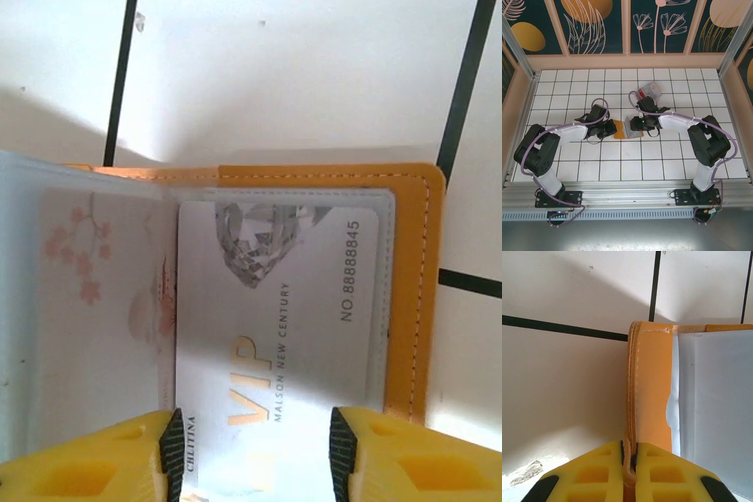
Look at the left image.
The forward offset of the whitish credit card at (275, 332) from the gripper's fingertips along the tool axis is 3 centimetres.
